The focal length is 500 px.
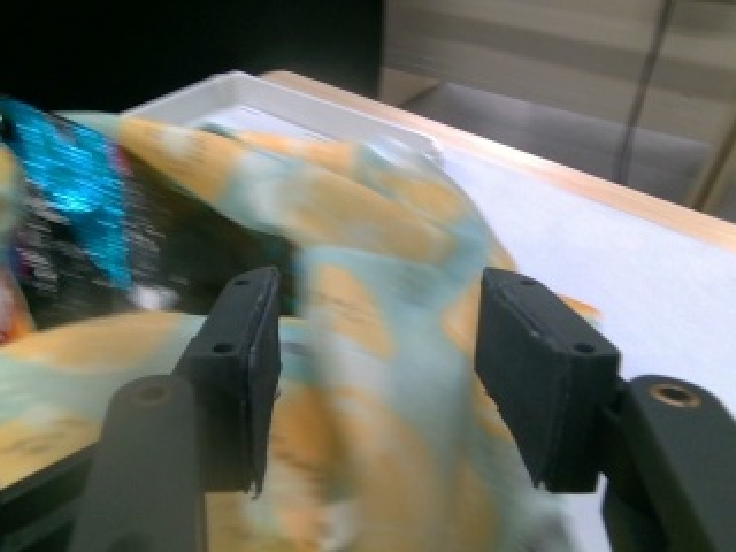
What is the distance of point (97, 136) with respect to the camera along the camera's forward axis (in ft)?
0.587

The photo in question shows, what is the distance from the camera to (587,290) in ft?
1.149

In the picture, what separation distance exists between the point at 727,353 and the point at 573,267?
10.3cm

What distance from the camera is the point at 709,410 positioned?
64 mm

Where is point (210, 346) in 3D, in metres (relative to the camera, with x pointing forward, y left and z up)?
(0.073, 0.023, -0.010)

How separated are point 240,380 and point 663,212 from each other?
46.0cm

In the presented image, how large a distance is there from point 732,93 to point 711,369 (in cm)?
124.4

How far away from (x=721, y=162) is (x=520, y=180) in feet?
3.903

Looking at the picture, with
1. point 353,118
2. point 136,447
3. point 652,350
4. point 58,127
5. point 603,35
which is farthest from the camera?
point 603,35

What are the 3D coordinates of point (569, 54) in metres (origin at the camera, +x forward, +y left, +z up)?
(1.378, -0.541, 0.599)

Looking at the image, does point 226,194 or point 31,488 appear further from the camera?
point 226,194

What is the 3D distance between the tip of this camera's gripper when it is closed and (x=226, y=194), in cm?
9.8

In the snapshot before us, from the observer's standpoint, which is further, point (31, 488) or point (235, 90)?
point (235, 90)

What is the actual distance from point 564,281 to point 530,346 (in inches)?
11.79

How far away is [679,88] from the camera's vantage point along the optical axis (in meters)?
1.278

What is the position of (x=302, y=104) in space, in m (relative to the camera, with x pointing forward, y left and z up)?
(0.540, 0.072, 0.187)

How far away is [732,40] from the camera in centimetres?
117.6

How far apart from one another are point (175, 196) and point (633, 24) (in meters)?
1.406

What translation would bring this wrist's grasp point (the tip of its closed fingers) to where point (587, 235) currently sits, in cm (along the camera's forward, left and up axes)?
(28.2, -16.7, 3.7)

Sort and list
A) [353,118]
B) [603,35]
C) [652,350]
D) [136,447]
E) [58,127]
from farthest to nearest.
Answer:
[603,35] → [353,118] → [652,350] → [58,127] → [136,447]

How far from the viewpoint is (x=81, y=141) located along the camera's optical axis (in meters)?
0.178

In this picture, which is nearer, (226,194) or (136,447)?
(136,447)

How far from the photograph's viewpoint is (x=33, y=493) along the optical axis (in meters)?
0.056

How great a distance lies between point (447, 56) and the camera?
1606mm

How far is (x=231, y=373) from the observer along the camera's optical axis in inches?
2.78

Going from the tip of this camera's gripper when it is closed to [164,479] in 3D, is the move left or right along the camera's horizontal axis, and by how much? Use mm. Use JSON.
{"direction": "left", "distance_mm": 22}

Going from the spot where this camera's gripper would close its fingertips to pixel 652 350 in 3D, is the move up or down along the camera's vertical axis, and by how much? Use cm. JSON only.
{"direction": "down", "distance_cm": 3.9}
